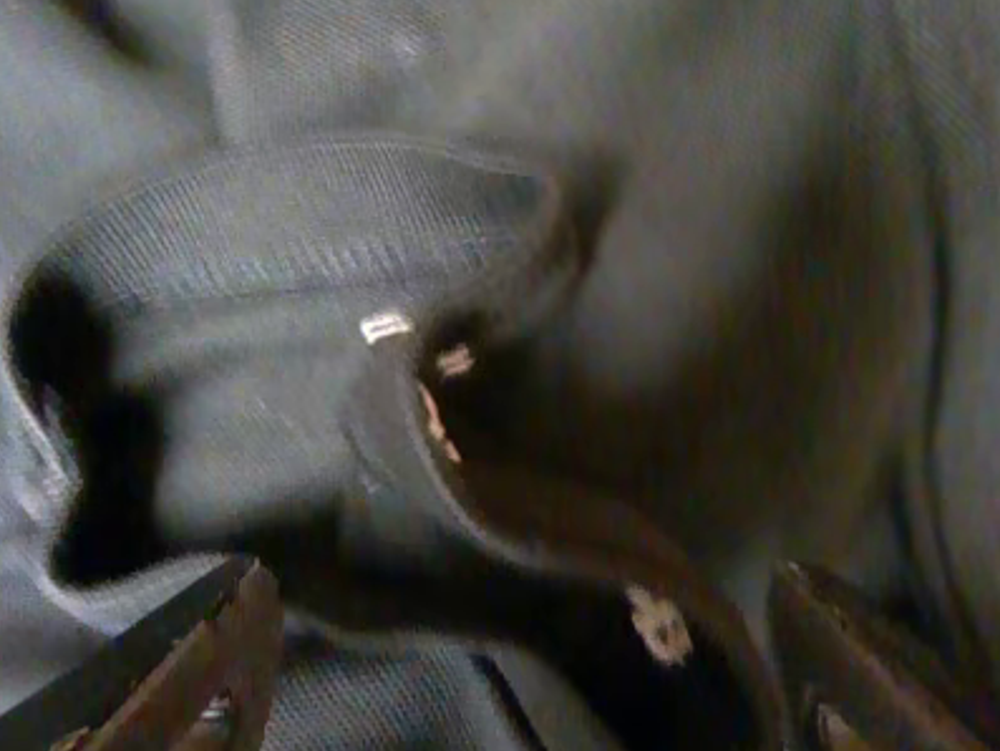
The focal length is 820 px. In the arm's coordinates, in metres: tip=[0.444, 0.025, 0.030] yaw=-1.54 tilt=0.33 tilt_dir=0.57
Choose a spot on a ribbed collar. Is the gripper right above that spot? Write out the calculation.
Ribbed collar: at (301, 207)
Going straight down, the gripper lands at: (554, 506)
Gap right in the picture: about -0.040 m
Gap up in the picture: about 0.045 m
Picture right, in the arm's axes = (cos(yaw), sin(yaw)) = (cos(-1.54), sin(-1.54)) = (0.031, -1.000)
Picture up, in the arm's axes = (-sin(yaw), cos(yaw)) = (1.000, 0.031)
Move = gap right * picture right + gap up * picture up = -0.040 * (0.031, -1.000) + 0.045 * (1.000, 0.031) = (0.044, 0.041) m
Goal = tip + move = (0.444, 0.025) + (0.044, 0.041) = (0.488, 0.066) m
Distance to move = sqrt(0.044^2 + 0.041^2) = 0.060 m
Lined up (within 0.02 m)? 0.060 >= 0.02, so no
